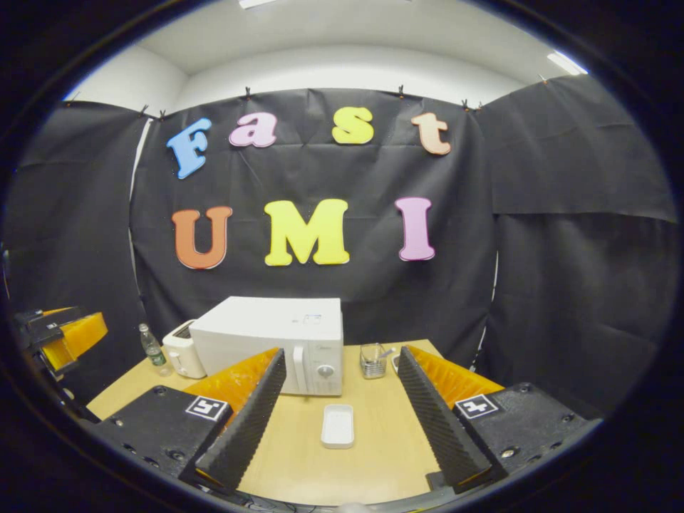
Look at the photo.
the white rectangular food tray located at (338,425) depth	402 mm
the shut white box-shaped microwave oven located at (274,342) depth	496 mm
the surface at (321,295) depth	974 mm
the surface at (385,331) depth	986 mm
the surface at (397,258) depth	967 mm
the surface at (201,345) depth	506 mm
